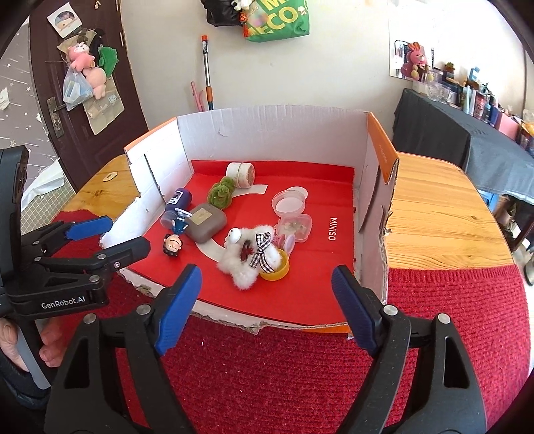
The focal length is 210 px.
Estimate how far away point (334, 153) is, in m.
0.25
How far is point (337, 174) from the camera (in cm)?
26.6
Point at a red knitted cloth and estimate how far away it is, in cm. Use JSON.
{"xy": [234, 380], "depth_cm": 12.1}
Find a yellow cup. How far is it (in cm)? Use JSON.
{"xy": [269, 276], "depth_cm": 17.4}
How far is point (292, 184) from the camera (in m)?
0.28
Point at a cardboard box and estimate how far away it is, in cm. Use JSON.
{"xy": [262, 133], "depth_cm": 26.5}
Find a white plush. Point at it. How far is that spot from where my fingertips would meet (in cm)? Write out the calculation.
Where the fingertips would meet: at (267, 269), depth ~ 12.9 cm
White plush: at (243, 274), depth ~ 16.9 cm
Forward = object depth - fingertip depth = 16.9 - 12.9 = 4.0 cm
Right of the fingertips ~ -1.9 cm
Down from the fingertips ~ 1.6 cm
Distance = sqrt(forward**2 + right**2 + down**2) = sqrt(4.0**2 + (-1.9)**2 + 1.6**2) = 4.7 cm
